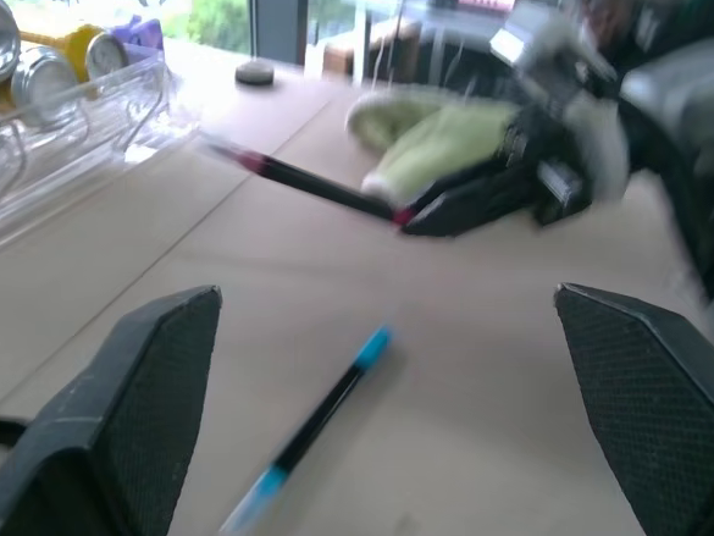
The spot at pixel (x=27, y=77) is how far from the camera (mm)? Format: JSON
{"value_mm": 318}
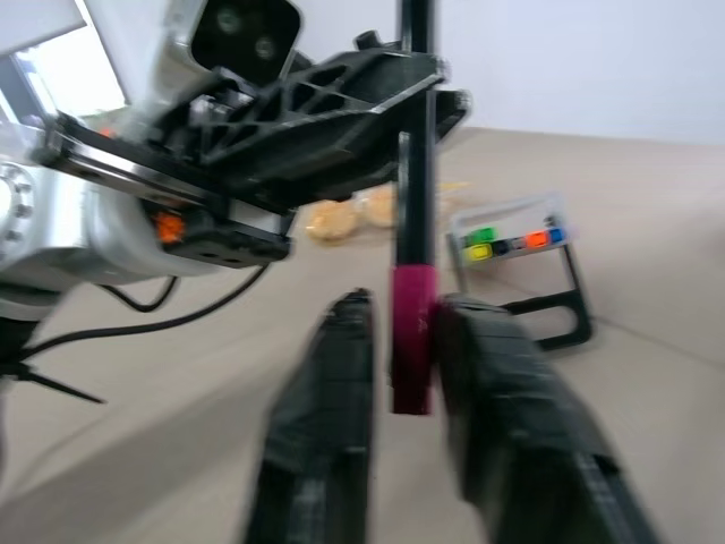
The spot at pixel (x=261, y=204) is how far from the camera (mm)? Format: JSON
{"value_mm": 146}
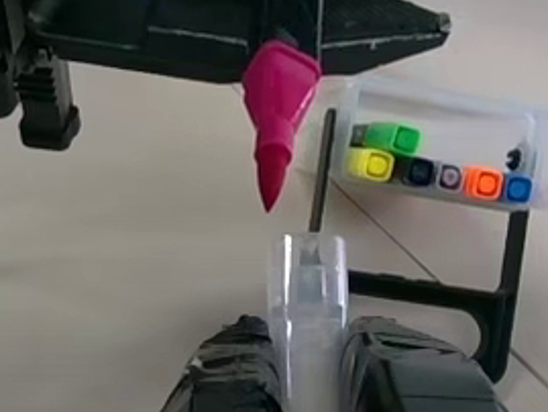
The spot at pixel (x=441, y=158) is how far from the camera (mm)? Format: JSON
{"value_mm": 296}
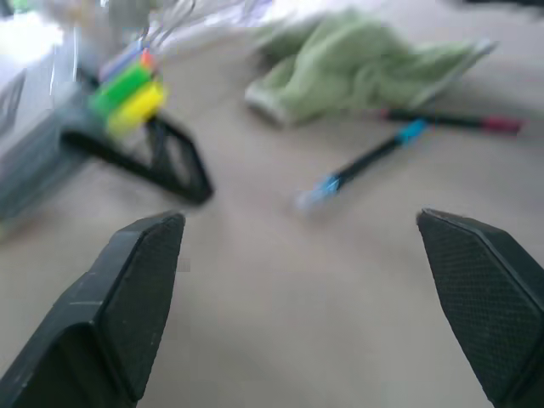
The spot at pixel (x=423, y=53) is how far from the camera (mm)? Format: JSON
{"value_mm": 307}
